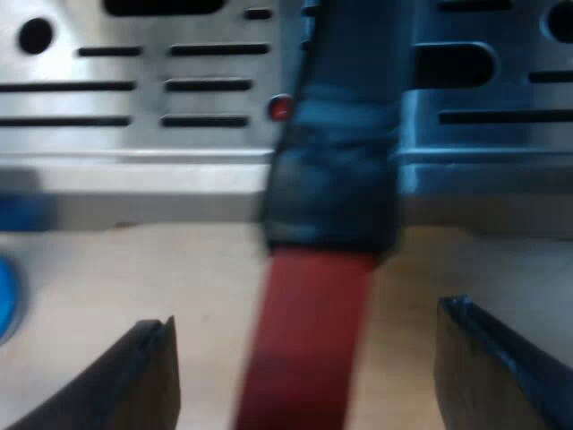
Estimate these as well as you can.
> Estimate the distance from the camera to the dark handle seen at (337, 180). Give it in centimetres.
about 9.9 centimeters
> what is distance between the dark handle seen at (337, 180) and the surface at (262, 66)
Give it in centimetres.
about 14.0 centimeters
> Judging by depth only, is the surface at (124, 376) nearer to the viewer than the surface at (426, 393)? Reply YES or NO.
YES
